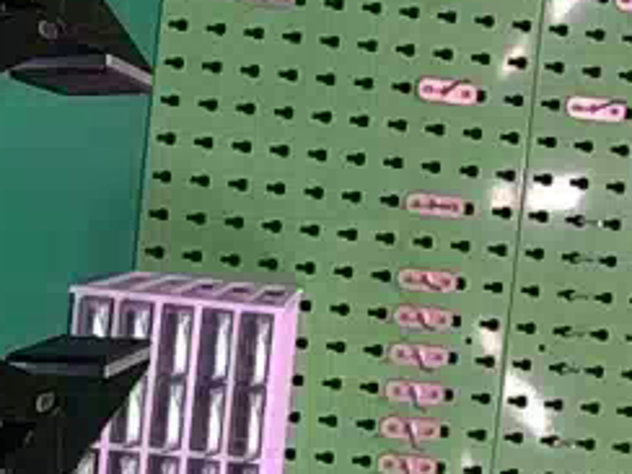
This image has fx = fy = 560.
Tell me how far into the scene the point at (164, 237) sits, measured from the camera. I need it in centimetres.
Its depth is about 76.7 cm.
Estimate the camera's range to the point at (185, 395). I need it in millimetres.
The camera is 609 mm from the point at (185, 395).
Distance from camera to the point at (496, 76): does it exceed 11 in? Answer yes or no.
Yes.
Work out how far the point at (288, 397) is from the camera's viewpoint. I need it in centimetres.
I'd estimate 75.7 cm.
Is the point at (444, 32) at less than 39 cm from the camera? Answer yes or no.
No.
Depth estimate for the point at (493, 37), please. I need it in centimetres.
70.7 cm or so.
